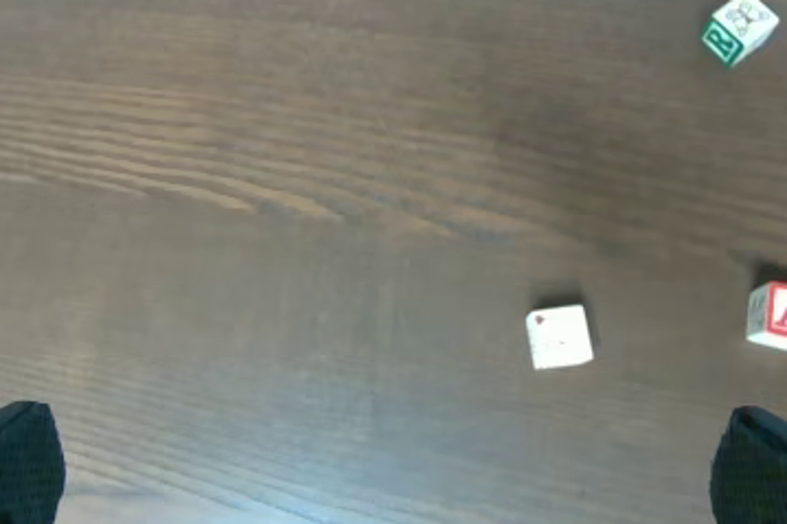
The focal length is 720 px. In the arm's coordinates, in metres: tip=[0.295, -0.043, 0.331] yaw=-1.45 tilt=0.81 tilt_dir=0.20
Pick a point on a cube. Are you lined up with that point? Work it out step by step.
Cube: pixel (785, 305)
Where the gripper would land if lowered vertically: (424, 446)
Error right in the image ≈ 0.201 m
Error up in the image ≈ 0.074 m
Image right, in the arm's axes = (cos(yaw), sin(yaw)) = (cos(-1.45), sin(-1.45)) = (0.121, -0.993)
Image up, in the arm's axes = (-sin(yaw), cos(yaw)) = (0.993, 0.121)
Move = error right × image right + error up × image up = 0.201 × (0.121, -0.993) + 0.074 × (0.993, 0.121) = (0.098, -0.191) m
New position = tip + move = (0.295, -0.043) + (0.098, -0.191) = (0.393, -0.234) m
Distance to move = √(0.098² + (-0.191)²) = 0.215 m
Lined up (within 0.02 m)? 0.215 ≥ 0.02, so no
